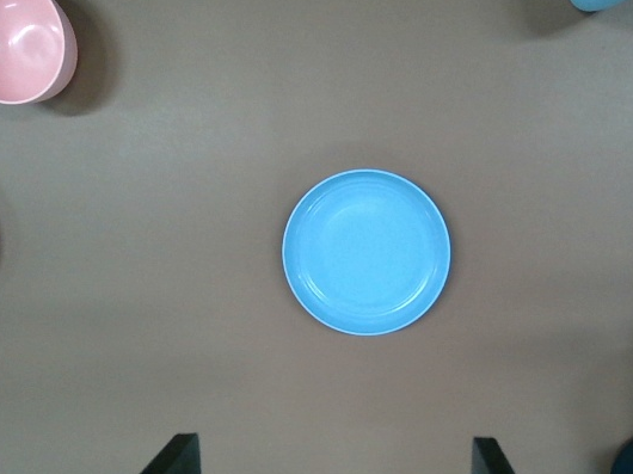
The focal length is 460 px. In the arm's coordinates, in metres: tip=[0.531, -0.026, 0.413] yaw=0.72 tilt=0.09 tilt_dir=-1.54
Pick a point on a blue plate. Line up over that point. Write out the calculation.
Blue plate: pixel (364, 252)
Where the gripper would land: (378, 265)
Error right in the picture ≈ -0.017 m
Error up in the picture ≈ 0.016 m
Picture right, in the arm's axes = (cos(yaw), sin(yaw)) = (cos(0.72), sin(0.72)) = (0.752, 0.659)
Picture up, in the arm's axes = (-sin(yaw), cos(yaw)) = (-0.659, 0.752)
Move = error right · picture right + error up · picture up = -0.017 · (0.752, 0.659) + 0.016 · (-0.659, 0.752) = (-0.023, 0.001) m
Target = tip + move = (0.531, -0.026) + (-0.023, 0.001) = (0.508, -0.025) m
Distance to move = √((-0.023)² + 0.001²) = 0.023 m
Already lined up (within 0.02 m)? 0.023 ≥ 0.02, so no
